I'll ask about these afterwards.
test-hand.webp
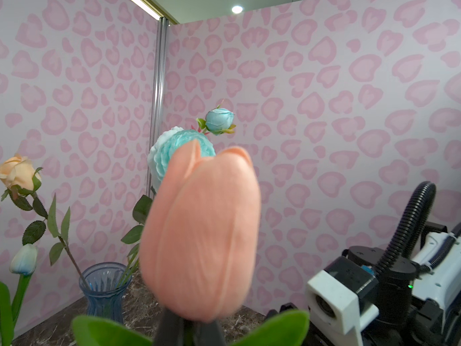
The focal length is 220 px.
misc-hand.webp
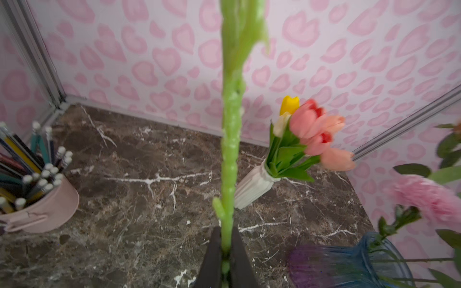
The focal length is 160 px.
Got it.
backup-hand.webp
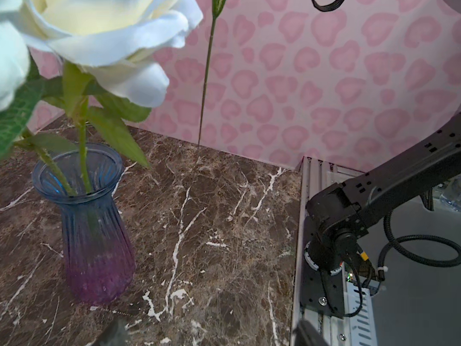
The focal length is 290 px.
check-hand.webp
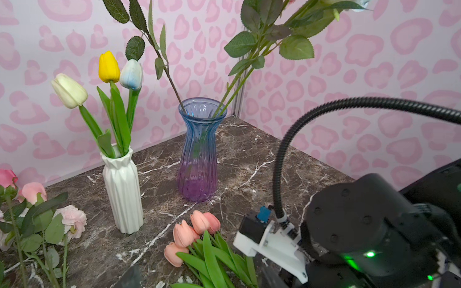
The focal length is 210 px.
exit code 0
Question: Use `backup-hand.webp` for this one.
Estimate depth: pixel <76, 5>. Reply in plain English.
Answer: Somewhere near 3.4 in.

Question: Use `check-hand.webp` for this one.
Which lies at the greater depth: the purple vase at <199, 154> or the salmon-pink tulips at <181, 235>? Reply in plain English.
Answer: The more distant is the purple vase.

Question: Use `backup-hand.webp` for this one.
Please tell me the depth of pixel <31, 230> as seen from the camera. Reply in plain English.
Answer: Close to 20.1 in.

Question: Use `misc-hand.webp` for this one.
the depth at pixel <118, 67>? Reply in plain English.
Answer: About 17.5 in.

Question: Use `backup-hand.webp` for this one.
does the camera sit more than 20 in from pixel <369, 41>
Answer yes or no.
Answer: yes

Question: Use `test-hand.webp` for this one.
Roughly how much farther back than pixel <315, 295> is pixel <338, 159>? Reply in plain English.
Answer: 20.2 in.

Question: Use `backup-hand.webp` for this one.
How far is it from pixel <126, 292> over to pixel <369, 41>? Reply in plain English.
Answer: Looks like 26.3 in.

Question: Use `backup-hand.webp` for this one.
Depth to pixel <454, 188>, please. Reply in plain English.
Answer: That's 28.4 in.

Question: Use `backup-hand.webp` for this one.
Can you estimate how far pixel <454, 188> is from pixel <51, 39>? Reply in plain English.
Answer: Just about 34.1 in.

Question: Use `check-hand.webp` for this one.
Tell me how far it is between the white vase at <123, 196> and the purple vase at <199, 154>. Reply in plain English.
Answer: roughly 6.9 in

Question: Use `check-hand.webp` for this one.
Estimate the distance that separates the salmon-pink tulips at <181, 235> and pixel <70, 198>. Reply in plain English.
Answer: Close to 12.2 in.

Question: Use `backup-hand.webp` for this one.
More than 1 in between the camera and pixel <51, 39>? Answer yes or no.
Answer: yes

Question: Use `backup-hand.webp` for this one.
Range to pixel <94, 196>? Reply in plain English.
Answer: 12.3 in.

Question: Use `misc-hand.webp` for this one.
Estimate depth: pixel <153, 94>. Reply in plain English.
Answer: Roughly 20.2 in.

